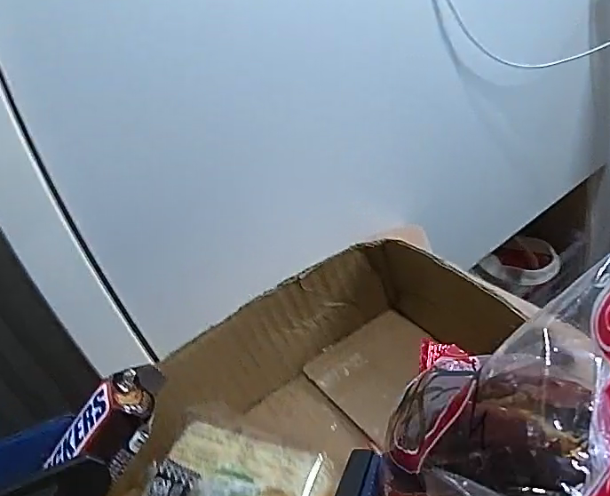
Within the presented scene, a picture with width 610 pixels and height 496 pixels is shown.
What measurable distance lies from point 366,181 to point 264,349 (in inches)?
7.51

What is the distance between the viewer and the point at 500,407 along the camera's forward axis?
0.260 feet

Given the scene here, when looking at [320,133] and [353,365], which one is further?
[320,133]

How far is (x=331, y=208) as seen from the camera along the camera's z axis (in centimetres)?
45.6

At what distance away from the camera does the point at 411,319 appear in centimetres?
35.9

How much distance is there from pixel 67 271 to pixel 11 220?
5.3 centimetres

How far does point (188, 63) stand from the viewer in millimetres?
345

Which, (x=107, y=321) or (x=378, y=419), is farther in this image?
(x=107, y=321)

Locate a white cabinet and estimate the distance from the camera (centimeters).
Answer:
[271,36], 36.9 centimeters

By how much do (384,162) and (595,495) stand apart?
0.42 m

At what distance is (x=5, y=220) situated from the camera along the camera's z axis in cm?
30.2

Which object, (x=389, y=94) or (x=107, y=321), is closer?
(x=107, y=321)

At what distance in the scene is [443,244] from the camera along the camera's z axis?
0.55 m

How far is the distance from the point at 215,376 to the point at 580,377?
0.28m

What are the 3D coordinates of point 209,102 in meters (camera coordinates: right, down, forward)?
(-0.068, -0.099, 0.364)

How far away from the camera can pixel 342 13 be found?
39.2 centimetres

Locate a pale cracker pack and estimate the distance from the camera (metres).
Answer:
(244, 480), 0.249 metres

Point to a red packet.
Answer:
[439, 356]

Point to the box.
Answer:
(306,311)

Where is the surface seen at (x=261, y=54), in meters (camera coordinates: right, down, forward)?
(-0.036, -0.136, 0.371)

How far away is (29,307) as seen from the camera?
0.46 m
